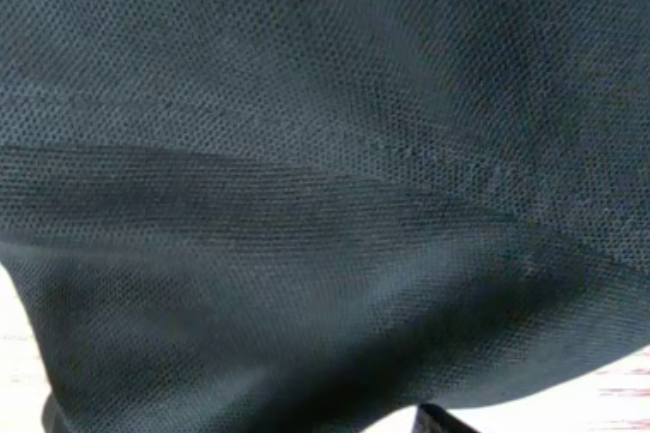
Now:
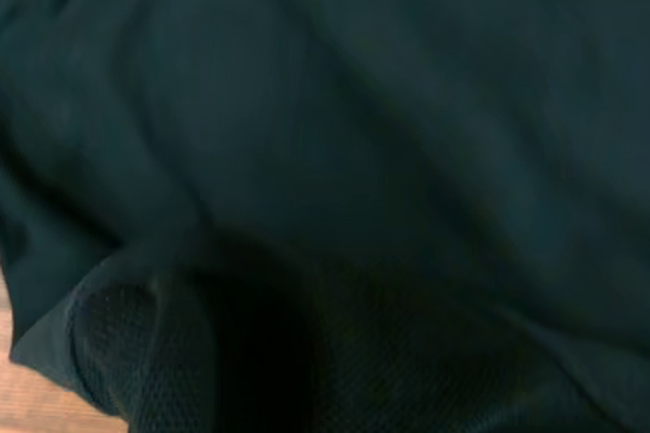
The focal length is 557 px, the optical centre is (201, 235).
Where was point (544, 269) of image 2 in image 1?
out of view
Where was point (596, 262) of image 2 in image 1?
out of view
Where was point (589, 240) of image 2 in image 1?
out of view
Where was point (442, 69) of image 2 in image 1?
out of view
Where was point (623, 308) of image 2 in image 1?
out of view
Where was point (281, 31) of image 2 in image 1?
out of view
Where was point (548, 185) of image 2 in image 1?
out of view
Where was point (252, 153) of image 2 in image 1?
out of view
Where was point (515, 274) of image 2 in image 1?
out of view
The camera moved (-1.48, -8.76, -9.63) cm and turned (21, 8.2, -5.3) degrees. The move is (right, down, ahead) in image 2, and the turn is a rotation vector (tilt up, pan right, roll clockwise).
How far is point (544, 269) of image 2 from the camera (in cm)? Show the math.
Match in image 1: out of view, so can't triangulate
Depth ~ 18.9 cm
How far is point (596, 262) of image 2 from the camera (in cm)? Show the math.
Match in image 1: out of view, so can't triangulate
Depth ~ 19.3 cm
